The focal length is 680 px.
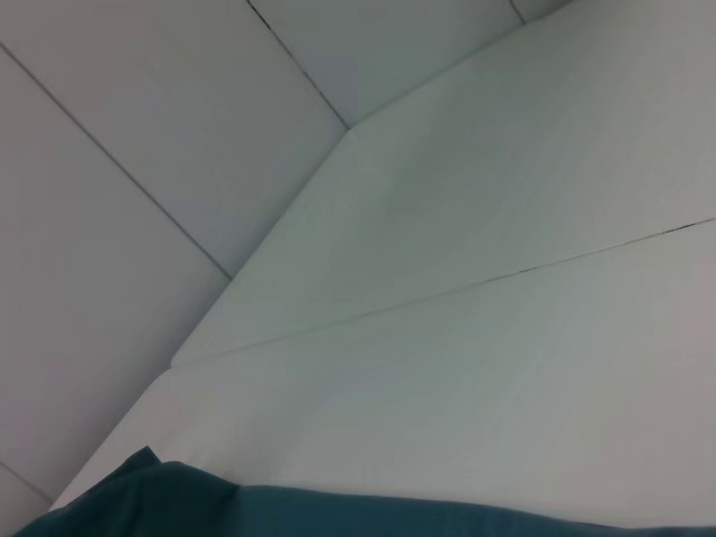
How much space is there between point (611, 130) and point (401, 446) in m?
0.35

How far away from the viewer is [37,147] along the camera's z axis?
3.010ft

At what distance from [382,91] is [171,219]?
1.440 feet

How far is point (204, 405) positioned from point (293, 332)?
12.9 cm

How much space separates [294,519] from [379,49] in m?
0.89

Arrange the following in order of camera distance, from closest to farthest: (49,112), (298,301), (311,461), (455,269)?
(311,461), (455,269), (298,301), (49,112)

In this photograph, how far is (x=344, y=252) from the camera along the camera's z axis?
2.694ft

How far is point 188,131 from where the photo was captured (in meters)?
1.07

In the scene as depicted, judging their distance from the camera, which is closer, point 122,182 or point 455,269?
point 455,269

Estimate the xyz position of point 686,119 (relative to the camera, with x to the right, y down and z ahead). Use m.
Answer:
(0.253, -0.120, 0.538)

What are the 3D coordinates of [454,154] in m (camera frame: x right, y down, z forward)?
(0.110, -0.143, 0.824)

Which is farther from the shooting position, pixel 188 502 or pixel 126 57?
pixel 126 57

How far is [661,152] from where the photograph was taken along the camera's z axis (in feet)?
1.72

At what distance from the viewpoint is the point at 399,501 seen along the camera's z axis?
0.40m

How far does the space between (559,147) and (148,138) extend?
0.64m

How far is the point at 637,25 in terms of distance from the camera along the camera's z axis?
0.75 m

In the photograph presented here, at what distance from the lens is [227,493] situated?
52.2cm

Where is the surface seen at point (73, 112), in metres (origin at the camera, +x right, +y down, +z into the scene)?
(-0.406, -0.223, 0.956)

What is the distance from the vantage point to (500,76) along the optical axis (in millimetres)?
934

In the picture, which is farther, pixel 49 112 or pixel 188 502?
pixel 49 112

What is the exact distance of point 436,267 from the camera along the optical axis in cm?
62.6

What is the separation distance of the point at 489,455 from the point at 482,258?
0.22 metres

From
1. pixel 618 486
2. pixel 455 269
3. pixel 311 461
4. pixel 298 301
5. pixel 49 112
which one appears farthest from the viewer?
pixel 49 112
